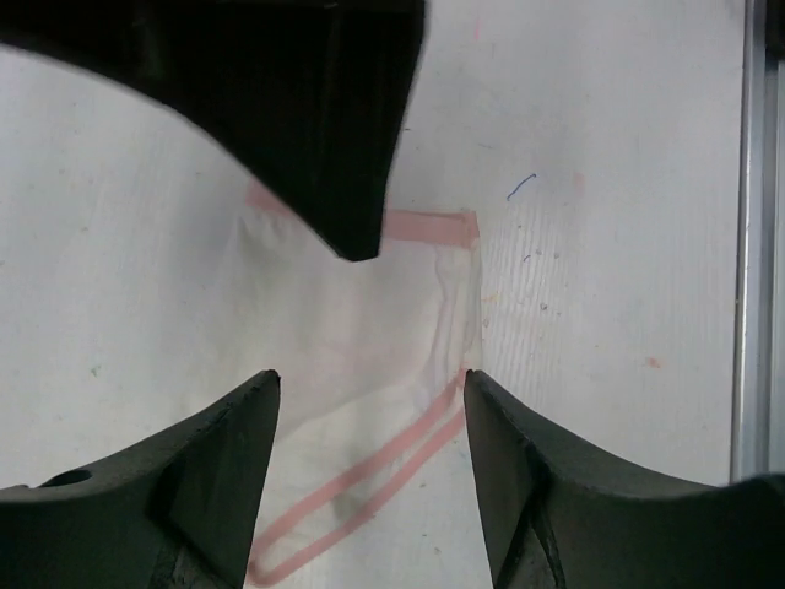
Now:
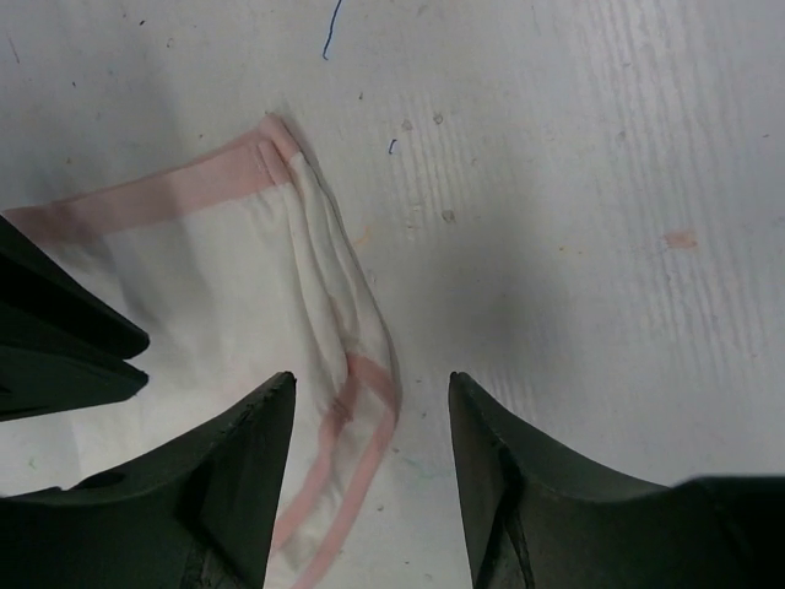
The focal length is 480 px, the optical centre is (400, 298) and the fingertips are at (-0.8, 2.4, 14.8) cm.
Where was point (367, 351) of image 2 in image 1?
[468, 363]
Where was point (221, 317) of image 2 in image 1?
[380, 308]
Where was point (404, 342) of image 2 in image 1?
[494, 367]
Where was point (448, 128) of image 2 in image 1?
[559, 262]
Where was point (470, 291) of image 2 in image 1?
[541, 351]
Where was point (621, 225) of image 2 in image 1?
[628, 344]
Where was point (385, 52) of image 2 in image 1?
[540, 212]
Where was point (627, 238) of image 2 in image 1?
[630, 352]
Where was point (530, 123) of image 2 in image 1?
[600, 277]
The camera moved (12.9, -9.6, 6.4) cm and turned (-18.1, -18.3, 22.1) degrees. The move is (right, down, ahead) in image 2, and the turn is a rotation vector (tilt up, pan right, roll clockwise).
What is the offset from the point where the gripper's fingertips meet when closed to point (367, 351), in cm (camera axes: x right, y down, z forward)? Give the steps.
Same point in image 1: (468, 363)
Lens distortion: small
With the camera's turn undone = (468, 363) rotated by (18.1, 18.3, -22.1) degrees = (629, 144)
Shift in x = 629 - 367 = 262 px
Pixels from centre = 629 - 400 = 229 px
Depth = (focal length * move right - pixels from centre * move ahead) / shift = (480 * 12.9 - 229 * 6.4) / 262 = (6192 - 1465.6) / 262 = 4726.4 / 262 = 18.0 cm
Right of the camera = (x - centre x) * depth / focal length = (367 - 400) * 18.0 / 480 = -1.2 cm
Down from the camera = (y - centre y) * depth / focal length = (351 - 298) * 18.0 / 480 = 2.0 cm
From the fingertips = (right, down, depth) - fingertips = (-1.2, 2.0, 18.0) - (-0.8, 2.4, 14.8) = (-0.4, -0.4, 3.2) cm
Between the fingers? no
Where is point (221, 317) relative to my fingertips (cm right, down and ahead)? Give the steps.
Same point in image 1: (380, 308)
Lens distortion: small
With the camera's turn undone = (380, 308) rotated by (18.1, 18.3, -22.1) degrees = (511, 128)
Shift in x = 511 - 221 = 290 px
Pixels from centre = 511 - 400 = 111 px
Depth = (focal length * move right - pixels from centre * move ahead) / shift = (480 * 12.9 - 111 * 6.4) / 290 = (6192 - 710.4) / 290 = 5481.6 / 290 = 18.9 cm
Right of the camera = (x - centre x) * depth / focal length = (221 - 400) * 18.9 / 480 = -7.0 cm
Down from the camera = (y - centre y) * depth / focal length = (317 - 298) * 18.9 / 480 = 0.7 cm
From the fingertips = (right, down, depth) - fingertips = (-7.0, 0.7, 18.9) - (-0.8, 2.4, 14.8) = (-6.2, -1.7, 4.1) cm
Between the fingers? no
